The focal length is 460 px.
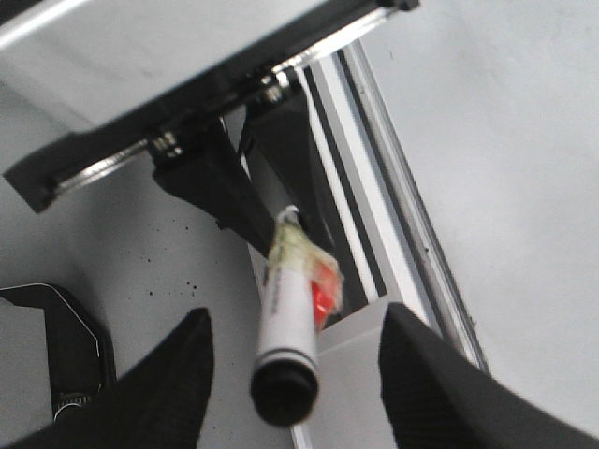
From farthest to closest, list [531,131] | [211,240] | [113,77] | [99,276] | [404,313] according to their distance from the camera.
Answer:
[211,240] > [99,276] > [531,131] > [404,313] > [113,77]

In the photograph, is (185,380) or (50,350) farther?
(50,350)

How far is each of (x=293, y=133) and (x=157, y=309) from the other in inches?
37.79

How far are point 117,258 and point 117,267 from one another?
21mm

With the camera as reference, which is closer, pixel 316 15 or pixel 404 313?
pixel 404 313

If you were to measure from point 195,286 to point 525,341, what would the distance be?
3.056 feet

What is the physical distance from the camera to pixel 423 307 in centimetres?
32.1

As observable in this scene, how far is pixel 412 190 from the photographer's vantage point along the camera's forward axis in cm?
30.1

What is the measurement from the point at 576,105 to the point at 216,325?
3.165 ft

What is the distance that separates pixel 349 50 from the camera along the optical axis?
348mm

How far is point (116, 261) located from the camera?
105.2cm

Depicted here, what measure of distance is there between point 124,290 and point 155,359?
1.023 m

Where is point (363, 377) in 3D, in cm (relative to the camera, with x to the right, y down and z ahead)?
(5.4, 14.6, 41.4)

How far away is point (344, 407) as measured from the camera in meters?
0.466

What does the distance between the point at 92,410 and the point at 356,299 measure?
1.147 ft

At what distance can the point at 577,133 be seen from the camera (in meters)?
0.192

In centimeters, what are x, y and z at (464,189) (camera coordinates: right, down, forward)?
(9.0, -1.4, 25.7)

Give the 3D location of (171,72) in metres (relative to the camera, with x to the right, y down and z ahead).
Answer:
(-0.024, -0.026, 0.085)

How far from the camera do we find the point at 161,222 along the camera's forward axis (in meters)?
1.130

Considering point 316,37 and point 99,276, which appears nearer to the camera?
point 316,37

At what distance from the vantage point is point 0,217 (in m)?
1.017

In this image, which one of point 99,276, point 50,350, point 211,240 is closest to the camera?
point 50,350

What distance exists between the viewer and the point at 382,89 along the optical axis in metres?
0.320
